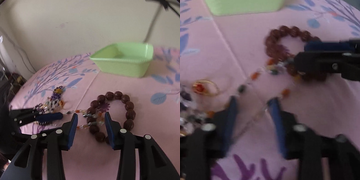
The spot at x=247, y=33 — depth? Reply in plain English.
Its depth is about 188 millimeters.
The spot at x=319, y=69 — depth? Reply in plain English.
Its depth is about 118 millimeters.
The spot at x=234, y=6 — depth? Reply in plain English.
Its depth is about 196 millimeters.
